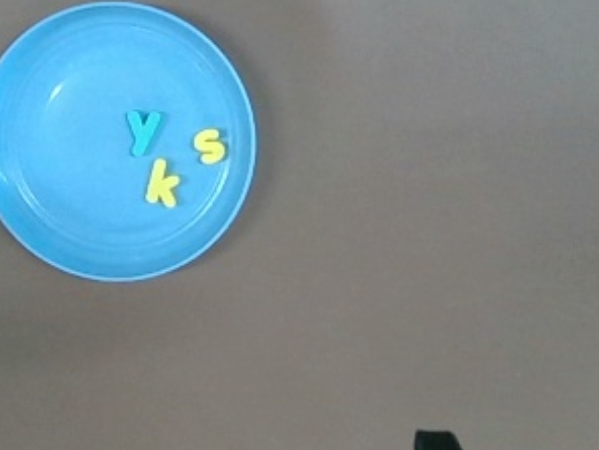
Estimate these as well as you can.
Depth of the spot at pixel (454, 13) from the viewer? 22.0 inches
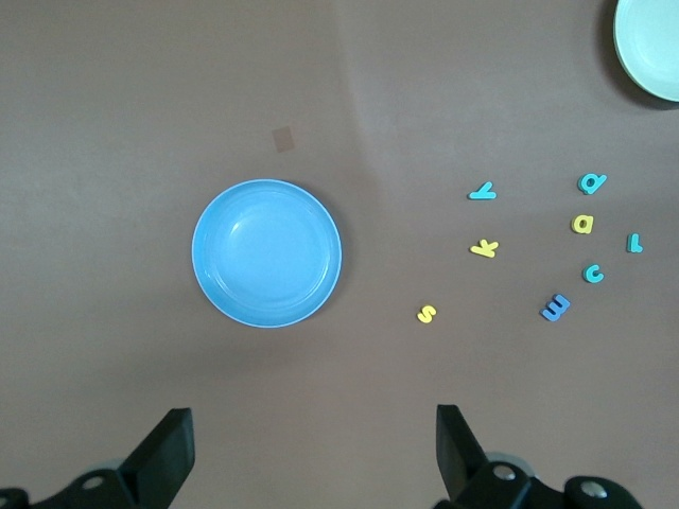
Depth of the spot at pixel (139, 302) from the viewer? 22.7 inches
